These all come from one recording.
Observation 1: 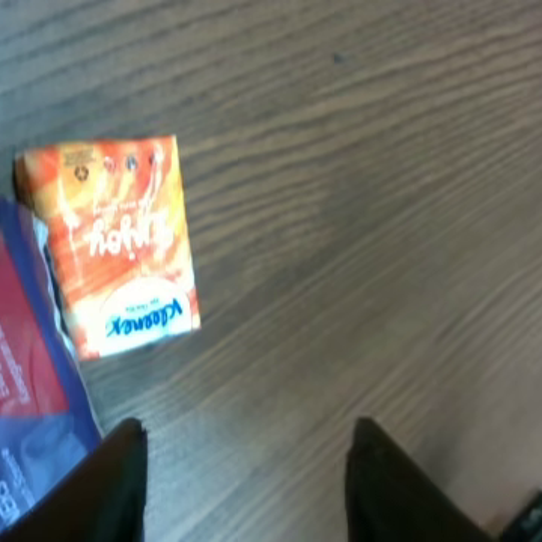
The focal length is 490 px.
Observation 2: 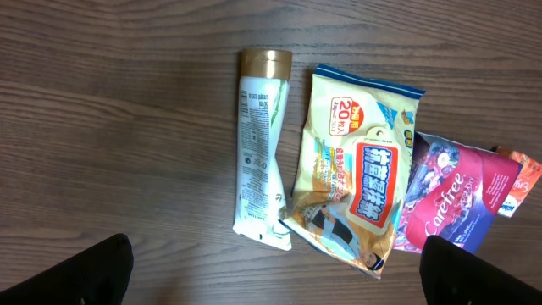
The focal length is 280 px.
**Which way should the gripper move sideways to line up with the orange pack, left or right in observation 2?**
right

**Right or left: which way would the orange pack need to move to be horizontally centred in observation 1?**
right

